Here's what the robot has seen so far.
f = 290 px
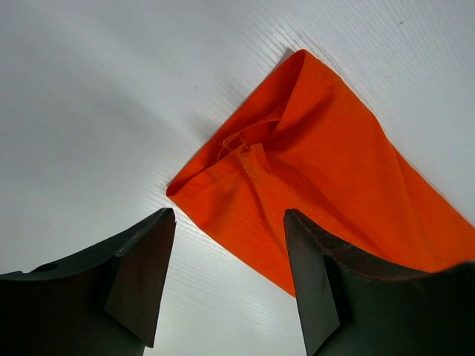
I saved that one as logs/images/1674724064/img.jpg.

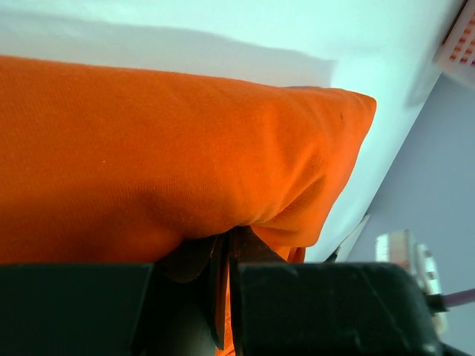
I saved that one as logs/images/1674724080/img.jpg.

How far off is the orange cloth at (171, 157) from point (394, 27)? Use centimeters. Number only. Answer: 23.7
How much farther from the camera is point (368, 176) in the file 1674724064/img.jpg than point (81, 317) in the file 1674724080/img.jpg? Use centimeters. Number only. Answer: 25.4
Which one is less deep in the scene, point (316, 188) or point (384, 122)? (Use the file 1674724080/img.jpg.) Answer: point (316, 188)
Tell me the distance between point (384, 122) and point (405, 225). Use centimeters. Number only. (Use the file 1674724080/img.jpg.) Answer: 44.9
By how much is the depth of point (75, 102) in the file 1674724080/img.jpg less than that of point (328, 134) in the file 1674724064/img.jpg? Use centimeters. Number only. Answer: 18.4
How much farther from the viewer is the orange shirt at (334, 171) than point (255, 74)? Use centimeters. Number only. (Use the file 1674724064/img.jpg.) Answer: 4.3
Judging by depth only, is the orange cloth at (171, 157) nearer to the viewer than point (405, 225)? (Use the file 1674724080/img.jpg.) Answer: Yes
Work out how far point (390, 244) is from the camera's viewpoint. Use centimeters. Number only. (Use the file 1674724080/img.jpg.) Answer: 20.5
